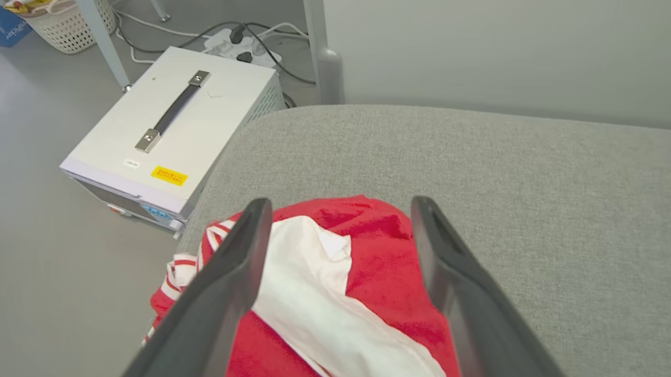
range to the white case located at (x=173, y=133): 58.6 centimetres
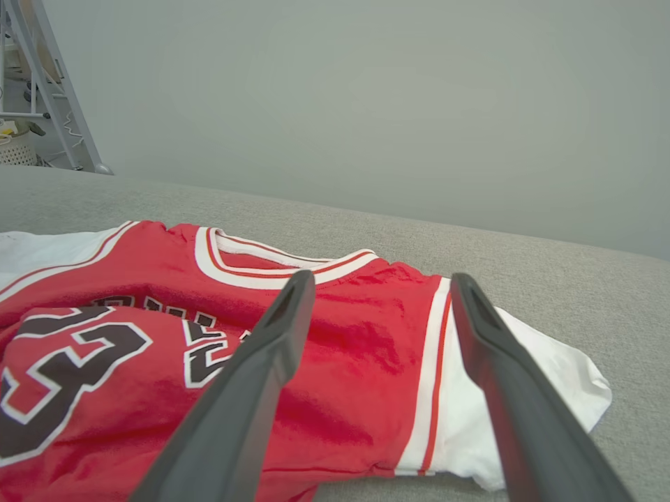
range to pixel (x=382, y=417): 17.4 centimetres
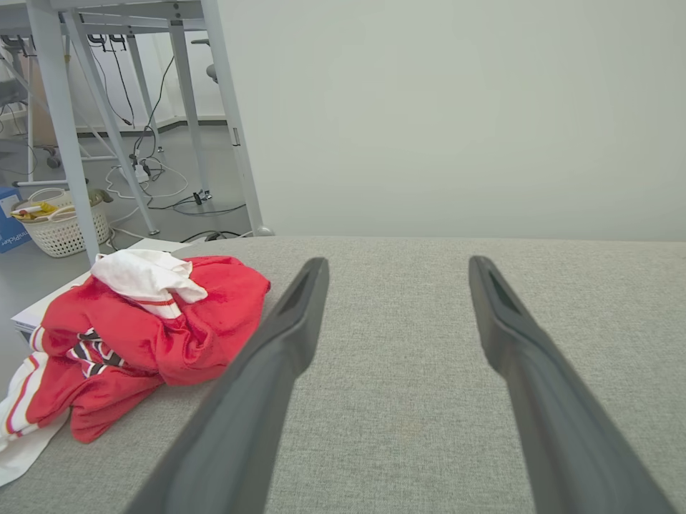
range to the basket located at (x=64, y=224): 119.9 centimetres
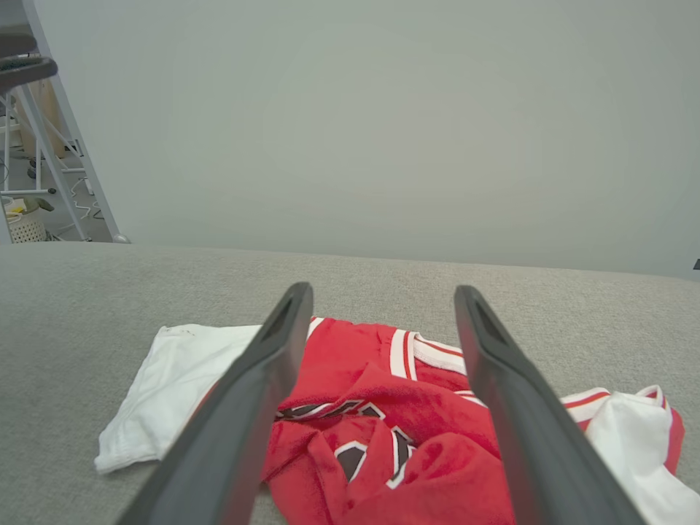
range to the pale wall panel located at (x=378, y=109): 55.4 centimetres
